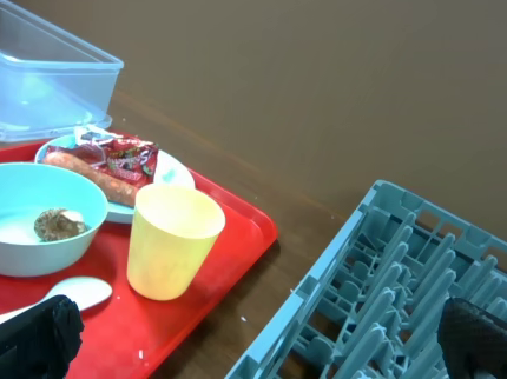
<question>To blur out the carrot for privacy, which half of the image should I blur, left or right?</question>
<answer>Left.</answer>
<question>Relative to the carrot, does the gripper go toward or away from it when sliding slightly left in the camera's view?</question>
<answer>Toward.</answer>
